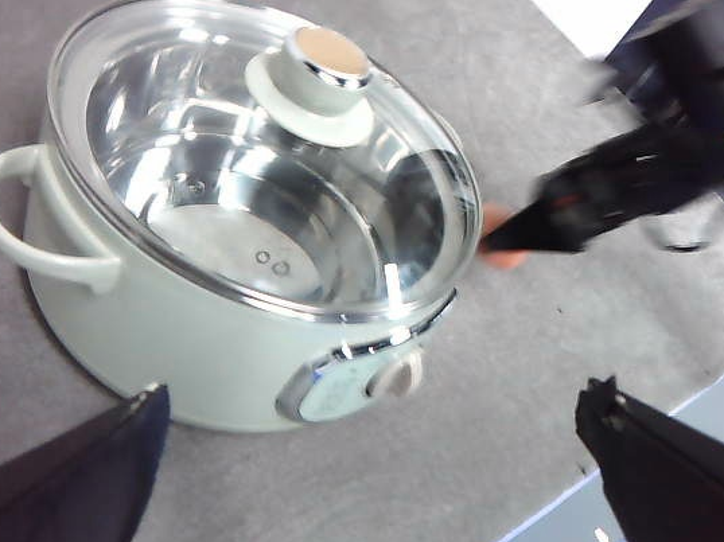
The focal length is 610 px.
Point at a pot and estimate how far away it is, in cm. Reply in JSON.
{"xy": [252, 227], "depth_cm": 45.9}
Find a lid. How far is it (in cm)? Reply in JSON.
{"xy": [234, 133], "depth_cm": 41.3}
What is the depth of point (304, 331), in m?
0.277
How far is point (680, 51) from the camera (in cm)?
36.6
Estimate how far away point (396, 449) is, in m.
0.412
